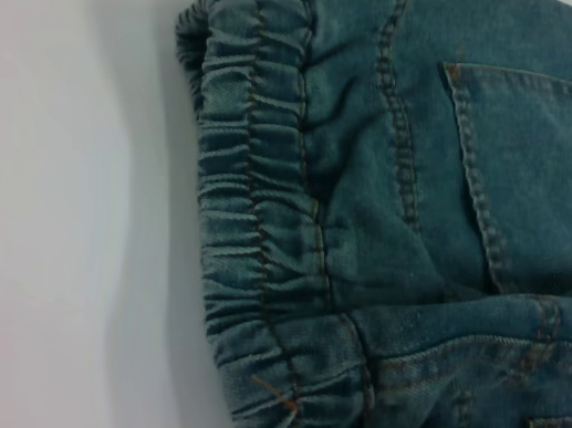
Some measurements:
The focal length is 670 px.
1. Of point (x=467, y=308) and point (x=45, y=185), which is a longer way from the camera?
Point (x=467, y=308)
2. In this photo, does point (x=108, y=222) lie less than 15 cm from the point the shot was taken from? Return a boolean.
False
3. Distance from point (x=284, y=355) to point (x=45, y=185)?
9.1 cm
4. If I'm looking through this camera, how far away is point (x=284, y=355)?
21.7 cm
5. For this image, determine the depth of point (x=152, y=378).
20.2 cm
6. Give the depth of point (x=272, y=386) relative to the camera.
21.1 cm
7. Work out how far point (x=505, y=107) is from point (x=467, y=308).
11.4 cm
8. Point (x=272, y=386) is how far from point (x=108, y=222)?
7.2 cm
